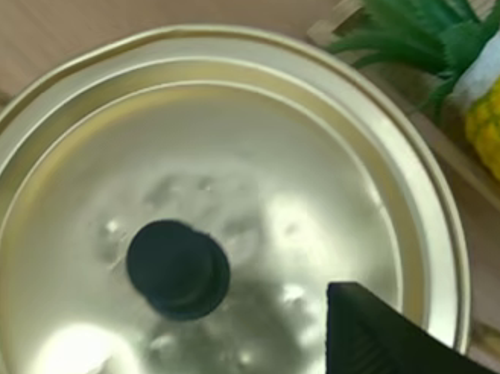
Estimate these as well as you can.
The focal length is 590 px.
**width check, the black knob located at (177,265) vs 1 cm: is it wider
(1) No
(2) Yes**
2

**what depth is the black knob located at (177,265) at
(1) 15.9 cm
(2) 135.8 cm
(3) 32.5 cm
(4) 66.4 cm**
1

